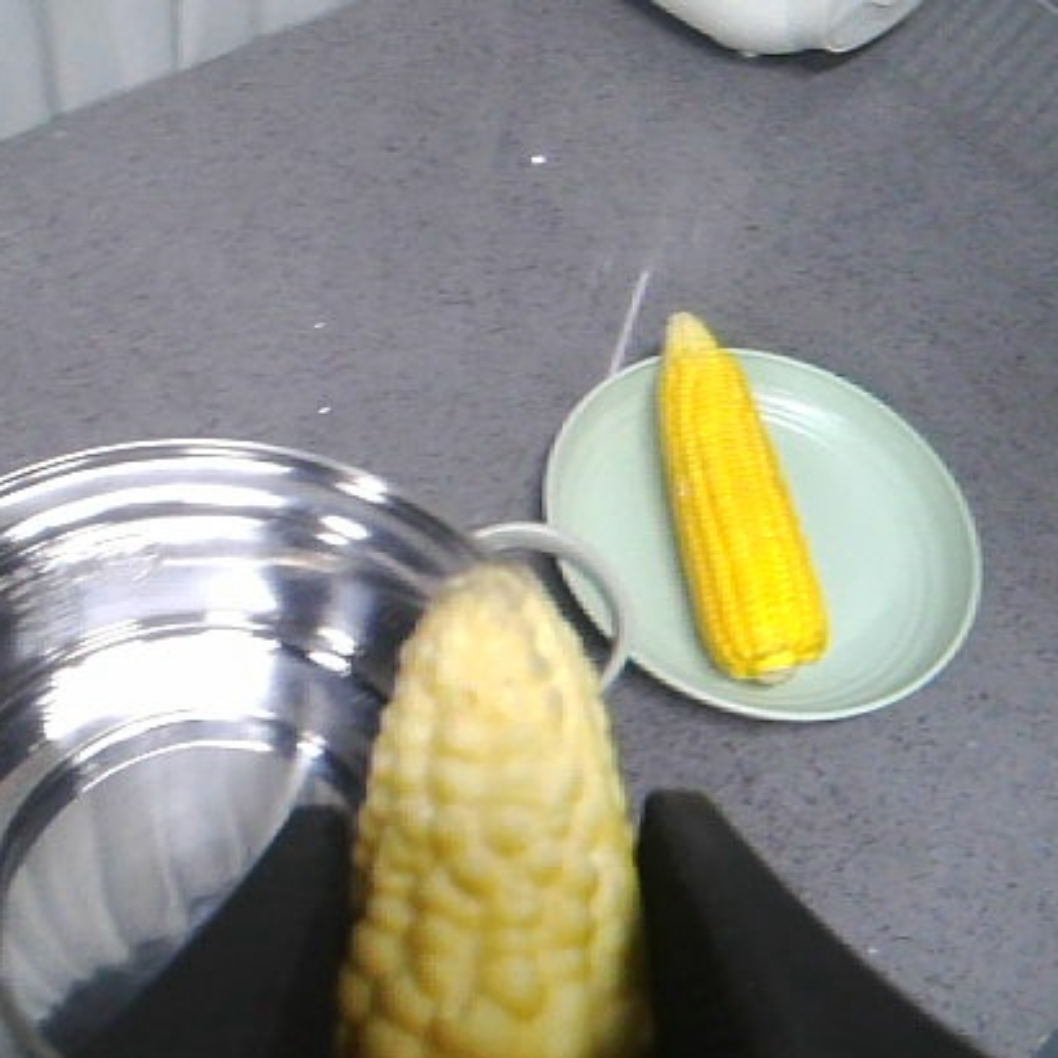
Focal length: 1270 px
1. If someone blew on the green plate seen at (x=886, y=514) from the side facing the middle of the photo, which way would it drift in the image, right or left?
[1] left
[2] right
2
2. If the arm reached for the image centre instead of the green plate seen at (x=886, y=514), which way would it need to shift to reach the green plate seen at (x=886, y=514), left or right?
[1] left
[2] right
2
